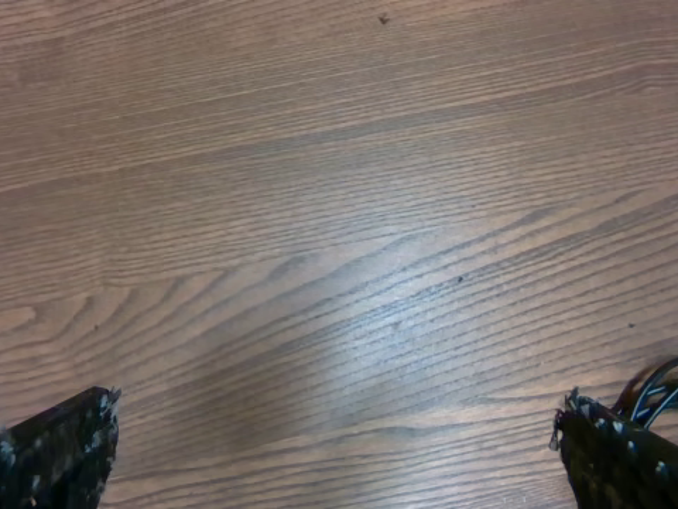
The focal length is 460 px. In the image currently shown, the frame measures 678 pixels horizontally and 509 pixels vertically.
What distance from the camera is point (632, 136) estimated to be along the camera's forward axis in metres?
0.351

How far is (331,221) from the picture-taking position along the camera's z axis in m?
0.332

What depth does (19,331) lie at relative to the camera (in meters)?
0.311

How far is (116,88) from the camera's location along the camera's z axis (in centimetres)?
35.3

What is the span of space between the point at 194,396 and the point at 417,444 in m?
0.150

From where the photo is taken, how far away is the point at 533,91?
0.358 meters

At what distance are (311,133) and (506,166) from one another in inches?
5.87

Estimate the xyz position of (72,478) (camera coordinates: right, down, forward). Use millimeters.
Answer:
(-47, 40, 81)

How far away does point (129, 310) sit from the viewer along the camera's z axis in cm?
31.5

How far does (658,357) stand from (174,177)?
368mm

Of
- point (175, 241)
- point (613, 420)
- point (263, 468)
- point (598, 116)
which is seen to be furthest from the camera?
point (598, 116)

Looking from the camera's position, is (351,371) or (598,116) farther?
(598,116)

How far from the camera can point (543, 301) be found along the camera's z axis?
12.64 inches

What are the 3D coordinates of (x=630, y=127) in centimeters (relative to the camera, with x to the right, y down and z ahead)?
(22.8, -9.9, 35.3)

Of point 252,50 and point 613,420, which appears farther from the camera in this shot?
point 252,50

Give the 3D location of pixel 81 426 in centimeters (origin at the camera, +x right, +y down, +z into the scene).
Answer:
(-4.6, 3.1, 8.2)

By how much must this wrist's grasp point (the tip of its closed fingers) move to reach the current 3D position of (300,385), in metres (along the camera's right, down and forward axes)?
(-0.026, 0.053, 0.211)

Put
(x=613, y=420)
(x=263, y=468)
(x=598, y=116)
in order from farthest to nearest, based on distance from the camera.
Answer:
(x=598, y=116)
(x=263, y=468)
(x=613, y=420)

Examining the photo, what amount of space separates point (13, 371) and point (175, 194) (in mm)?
158

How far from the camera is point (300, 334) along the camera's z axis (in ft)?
1.028

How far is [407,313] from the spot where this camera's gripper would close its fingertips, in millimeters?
228

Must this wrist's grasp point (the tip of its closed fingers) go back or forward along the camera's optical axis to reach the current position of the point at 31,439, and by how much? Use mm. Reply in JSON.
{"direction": "back", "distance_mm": 23}

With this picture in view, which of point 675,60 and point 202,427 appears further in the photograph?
point 675,60

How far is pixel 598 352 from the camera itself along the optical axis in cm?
31.4

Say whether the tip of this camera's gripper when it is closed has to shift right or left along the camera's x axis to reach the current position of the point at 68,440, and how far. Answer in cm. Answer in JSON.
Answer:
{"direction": "left", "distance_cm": 4.7}

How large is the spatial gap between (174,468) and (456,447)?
18.3 centimetres

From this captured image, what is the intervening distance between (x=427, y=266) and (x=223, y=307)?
145mm
